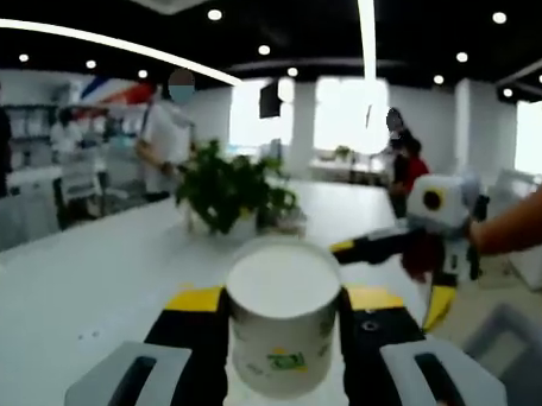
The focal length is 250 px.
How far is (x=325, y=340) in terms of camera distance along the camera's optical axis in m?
0.103

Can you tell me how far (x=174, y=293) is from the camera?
52.8 cm

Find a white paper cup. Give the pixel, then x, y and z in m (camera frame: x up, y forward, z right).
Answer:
(282, 346), at (-0.061, 0.095, 0.004)

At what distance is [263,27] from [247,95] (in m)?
2.238

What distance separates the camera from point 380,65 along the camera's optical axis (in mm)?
3790

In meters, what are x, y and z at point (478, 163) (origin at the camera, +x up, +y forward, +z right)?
(0.596, 3.281, 3.614)

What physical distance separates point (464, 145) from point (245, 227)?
4.565 meters

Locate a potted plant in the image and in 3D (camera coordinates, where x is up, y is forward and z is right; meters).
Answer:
[233, 197], at (0.015, 0.737, -0.109)

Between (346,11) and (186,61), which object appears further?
(186,61)

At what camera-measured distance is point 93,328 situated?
1.178 ft

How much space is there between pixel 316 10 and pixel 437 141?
339.8 cm

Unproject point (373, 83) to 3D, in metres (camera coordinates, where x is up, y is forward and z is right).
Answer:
(2.413, 4.471, 2.118)

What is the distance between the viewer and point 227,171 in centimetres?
74.3

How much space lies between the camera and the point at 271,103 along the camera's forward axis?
2100 mm

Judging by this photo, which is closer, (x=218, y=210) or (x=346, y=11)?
(x=218, y=210)

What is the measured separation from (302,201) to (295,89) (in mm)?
4567

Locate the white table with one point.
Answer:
[49,328]

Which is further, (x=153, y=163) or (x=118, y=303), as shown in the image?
(x=153, y=163)

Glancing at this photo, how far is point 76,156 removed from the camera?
2.137 metres

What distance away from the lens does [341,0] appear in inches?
87.94
